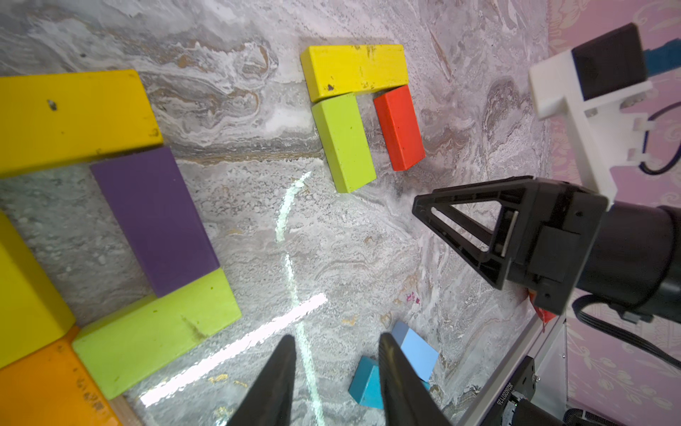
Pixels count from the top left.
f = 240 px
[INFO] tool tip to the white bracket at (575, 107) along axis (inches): 3
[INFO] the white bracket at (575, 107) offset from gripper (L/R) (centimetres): right: 14
